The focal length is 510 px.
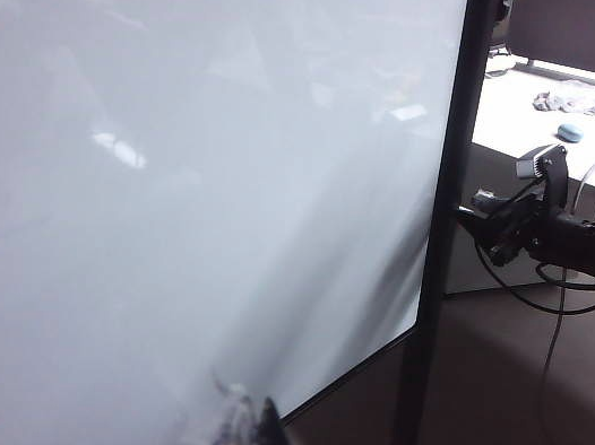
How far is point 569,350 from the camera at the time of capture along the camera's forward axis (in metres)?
1.604

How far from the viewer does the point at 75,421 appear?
397 millimetres

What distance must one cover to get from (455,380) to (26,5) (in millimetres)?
1498

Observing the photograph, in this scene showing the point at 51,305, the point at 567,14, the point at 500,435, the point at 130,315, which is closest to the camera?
the point at 51,305

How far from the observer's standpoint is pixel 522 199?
592 millimetres

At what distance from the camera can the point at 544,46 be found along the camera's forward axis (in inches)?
63.10

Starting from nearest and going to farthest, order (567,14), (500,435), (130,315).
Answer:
(130,315) → (500,435) → (567,14)

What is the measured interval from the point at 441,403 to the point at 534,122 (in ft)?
2.604

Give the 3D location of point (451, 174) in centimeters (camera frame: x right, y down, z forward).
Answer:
(18.8, -5.8, 62.1)

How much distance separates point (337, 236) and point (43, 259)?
0.286 meters

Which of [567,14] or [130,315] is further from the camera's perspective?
[567,14]

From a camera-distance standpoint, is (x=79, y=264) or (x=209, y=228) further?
(x=209, y=228)

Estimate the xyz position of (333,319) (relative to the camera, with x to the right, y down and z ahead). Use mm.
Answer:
(41, 110, 587)

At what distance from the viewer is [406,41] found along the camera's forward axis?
486 millimetres

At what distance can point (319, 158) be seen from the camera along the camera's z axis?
468 mm

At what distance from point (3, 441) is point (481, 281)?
5.640 feet

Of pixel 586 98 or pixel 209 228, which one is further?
pixel 586 98

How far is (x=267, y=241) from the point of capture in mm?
463

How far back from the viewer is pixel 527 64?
171.7 centimetres

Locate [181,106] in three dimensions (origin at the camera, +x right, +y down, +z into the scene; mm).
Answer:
(-80, -80, 353)

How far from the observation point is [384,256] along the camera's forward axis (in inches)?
23.98

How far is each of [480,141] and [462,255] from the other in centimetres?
71.9

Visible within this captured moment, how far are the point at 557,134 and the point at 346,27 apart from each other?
3.013 feet
